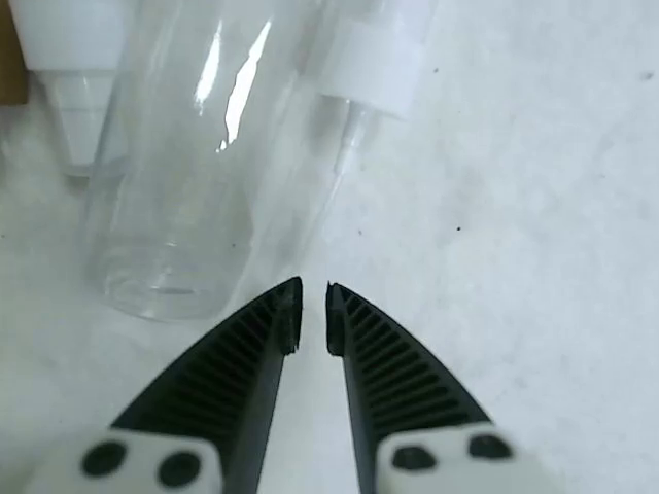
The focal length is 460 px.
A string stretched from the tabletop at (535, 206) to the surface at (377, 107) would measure 62 mm.
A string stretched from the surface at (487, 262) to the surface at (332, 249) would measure 52 mm.
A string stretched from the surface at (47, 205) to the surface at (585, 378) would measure 191 mm.
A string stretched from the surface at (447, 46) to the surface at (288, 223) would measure 72 mm.
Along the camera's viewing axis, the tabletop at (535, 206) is 150 mm out.
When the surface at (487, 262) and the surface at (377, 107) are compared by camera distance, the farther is the surface at (487, 262).
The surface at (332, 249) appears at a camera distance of 153 mm.
